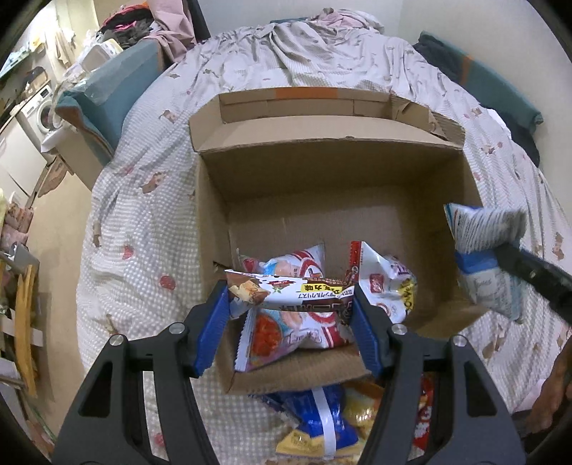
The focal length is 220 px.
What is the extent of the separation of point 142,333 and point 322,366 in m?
0.200

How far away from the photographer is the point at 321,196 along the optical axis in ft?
0.854

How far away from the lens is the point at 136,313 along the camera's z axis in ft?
0.691

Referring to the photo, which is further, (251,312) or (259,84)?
(259,84)

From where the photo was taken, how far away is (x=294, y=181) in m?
0.226

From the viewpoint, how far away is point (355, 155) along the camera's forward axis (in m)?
0.190

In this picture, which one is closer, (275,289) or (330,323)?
(275,289)

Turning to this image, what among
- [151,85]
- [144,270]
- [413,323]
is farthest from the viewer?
[151,85]

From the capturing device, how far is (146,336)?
19.2 centimetres

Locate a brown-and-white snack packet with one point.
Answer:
(286,288)

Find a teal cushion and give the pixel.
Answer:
(107, 97)

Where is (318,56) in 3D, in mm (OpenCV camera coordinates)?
(114, -634, 619)

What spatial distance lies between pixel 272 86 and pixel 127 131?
1.178 ft

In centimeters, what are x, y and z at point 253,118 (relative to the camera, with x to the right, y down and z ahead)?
(-5.0, -16.6, 29.7)

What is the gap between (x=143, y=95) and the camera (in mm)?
369

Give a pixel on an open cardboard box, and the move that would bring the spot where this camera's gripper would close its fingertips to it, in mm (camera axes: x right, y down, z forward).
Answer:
(321, 179), offset (37, -89, 101)

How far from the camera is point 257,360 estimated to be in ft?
0.506

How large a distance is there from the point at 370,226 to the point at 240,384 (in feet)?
0.718

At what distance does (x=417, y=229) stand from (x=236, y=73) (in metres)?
0.609

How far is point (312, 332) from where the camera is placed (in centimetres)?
17.1
